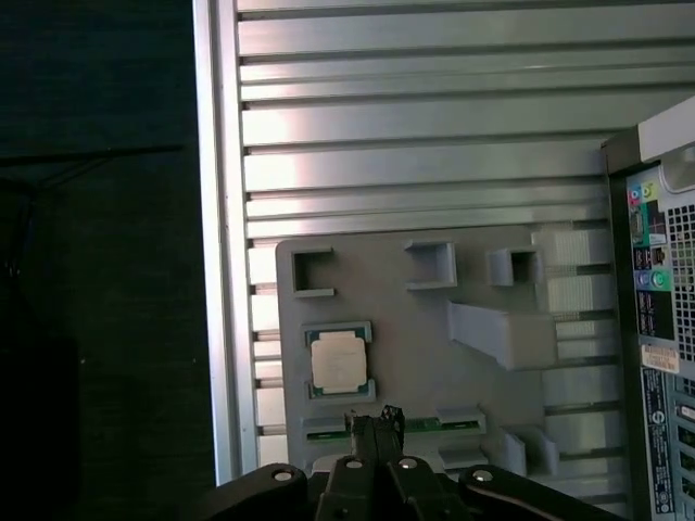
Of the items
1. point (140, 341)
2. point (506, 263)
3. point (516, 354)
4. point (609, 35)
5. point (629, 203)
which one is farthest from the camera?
point (140, 341)

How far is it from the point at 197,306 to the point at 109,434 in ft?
1.416

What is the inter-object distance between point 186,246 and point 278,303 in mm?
936

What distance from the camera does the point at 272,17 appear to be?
0.376m

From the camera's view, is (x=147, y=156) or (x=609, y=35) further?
(x=147, y=156)

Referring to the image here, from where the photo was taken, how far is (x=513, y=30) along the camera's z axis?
0.377 m

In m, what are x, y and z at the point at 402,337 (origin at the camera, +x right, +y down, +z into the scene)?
(0.047, 0.059, 0.361)

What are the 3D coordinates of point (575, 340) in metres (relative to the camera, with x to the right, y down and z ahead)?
(0.198, 0.064, 0.370)

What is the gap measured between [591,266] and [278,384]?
0.953ft

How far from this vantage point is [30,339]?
3.891 feet

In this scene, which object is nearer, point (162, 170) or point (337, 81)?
point (337, 81)

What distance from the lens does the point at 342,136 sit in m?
0.372

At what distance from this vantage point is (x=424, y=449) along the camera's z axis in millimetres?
358

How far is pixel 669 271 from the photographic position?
318 mm

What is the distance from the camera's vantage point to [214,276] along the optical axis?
366mm

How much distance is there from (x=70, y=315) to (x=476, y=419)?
48.44 inches

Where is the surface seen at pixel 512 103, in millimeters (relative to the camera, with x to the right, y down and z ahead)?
(146, -143, 376)

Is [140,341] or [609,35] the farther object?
[140,341]

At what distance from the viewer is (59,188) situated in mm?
1214

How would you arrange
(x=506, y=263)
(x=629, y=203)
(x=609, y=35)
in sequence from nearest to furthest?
1. (x=506, y=263)
2. (x=629, y=203)
3. (x=609, y=35)

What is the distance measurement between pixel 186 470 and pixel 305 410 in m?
1.023

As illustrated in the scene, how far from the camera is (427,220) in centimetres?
37.2

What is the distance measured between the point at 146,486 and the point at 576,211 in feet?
4.226
